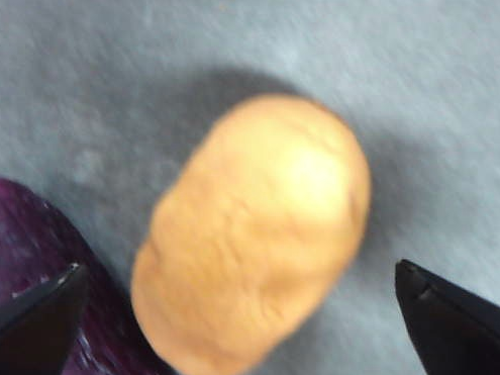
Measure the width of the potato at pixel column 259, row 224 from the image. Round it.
6 centimeters

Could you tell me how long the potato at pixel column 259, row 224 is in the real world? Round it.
10 centimeters

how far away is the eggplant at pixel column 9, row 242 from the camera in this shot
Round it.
18 centimeters

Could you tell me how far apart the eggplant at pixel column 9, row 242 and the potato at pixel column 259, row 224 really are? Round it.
11 centimeters

